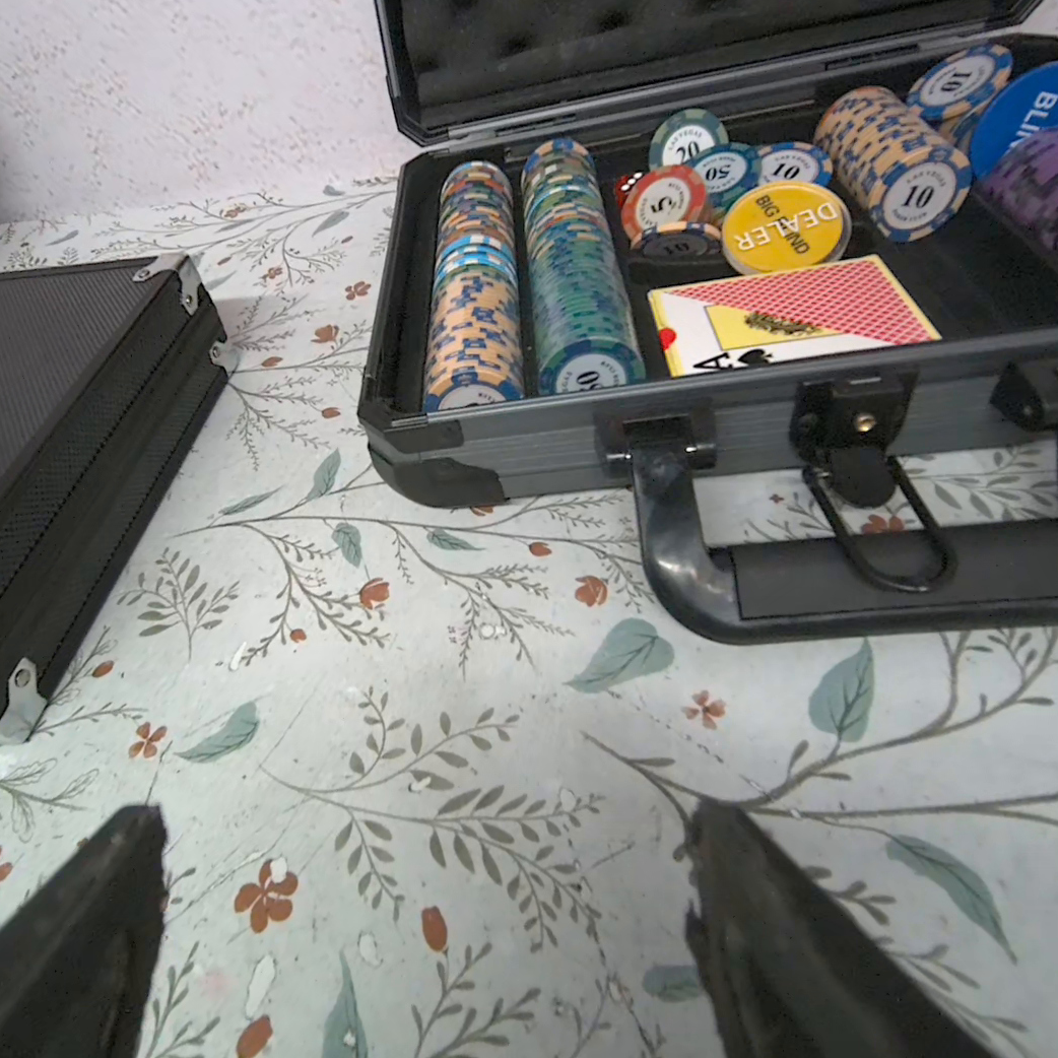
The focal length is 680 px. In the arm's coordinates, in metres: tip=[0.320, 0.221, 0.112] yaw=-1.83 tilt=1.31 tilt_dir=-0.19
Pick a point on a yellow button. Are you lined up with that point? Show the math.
Yellow button: at (785, 226)
Going straight down, the gripper lands at: (535, 1020)
Gap right in the image ≈ 0.142 m
Gap up in the image ≈ 0.250 m
Image right, in the arm's axes = (cos(yaw), sin(yaw)) = (cos(-1.83), sin(-1.83)) = (-0.256, -0.967)
Image up, in the arm's axes = (-sin(yaw), cos(yaw)) = (0.967, -0.256)
Move = gap right * image right + gap up * image up = 0.142 * (-0.256, -0.967) + 0.250 * (0.967, -0.256) = (0.205, -0.201) m
New position = tip + move = (0.320, 0.221) + (0.205, -0.201) = (0.525, 0.020) m
Distance to move = sqrt(0.205^2 + (-0.201)^2) = 0.287 m
Lined up (within 0.02 m)? 0.287 >= 0.02, so no
